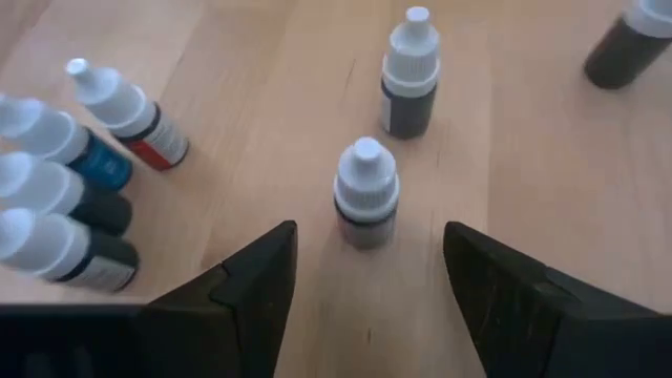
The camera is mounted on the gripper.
| the surface at (501, 114) camera range | 12.8 cm. |
| camera range to the surface at (86, 314) | 3.4 cm. |
| camera range to the surface at (345, 352) | 9.8 cm. |
| the surface at (281, 223) camera depth | 10.8 cm. |
| the surface at (110, 203) range from camera | 11.3 cm. |
